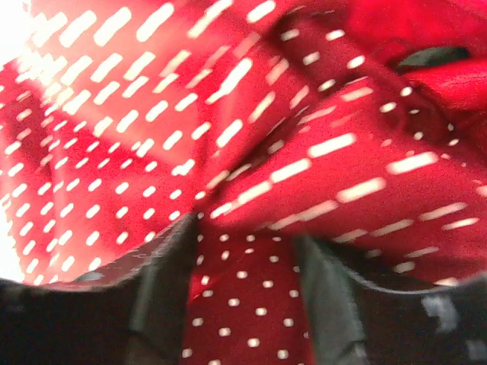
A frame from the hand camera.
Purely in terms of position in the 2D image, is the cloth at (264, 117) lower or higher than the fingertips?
The cloth at (264, 117) is higher in the 2D image.
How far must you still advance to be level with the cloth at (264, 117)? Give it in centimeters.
The cloth at (264, 117) is 1.7cm ahead.
